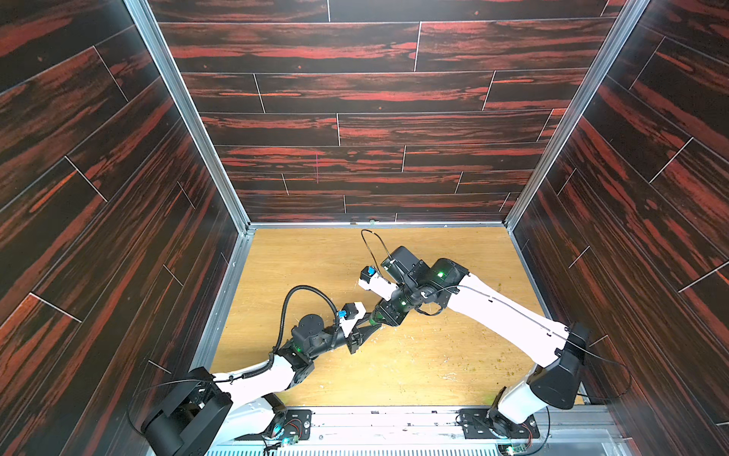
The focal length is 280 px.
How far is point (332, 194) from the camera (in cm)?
113.1
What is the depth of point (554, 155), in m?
0.968
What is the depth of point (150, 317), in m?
0.731
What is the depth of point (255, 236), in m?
1.203
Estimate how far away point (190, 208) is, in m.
0.893
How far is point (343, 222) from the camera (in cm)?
126.3
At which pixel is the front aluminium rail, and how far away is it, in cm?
(336, 430), 74.9 cm
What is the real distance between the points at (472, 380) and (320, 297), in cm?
53.9
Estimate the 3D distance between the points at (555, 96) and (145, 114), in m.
1.157
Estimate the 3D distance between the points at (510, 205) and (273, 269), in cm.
101.8
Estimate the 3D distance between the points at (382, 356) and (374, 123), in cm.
74.0
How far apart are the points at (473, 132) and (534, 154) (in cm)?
25.8
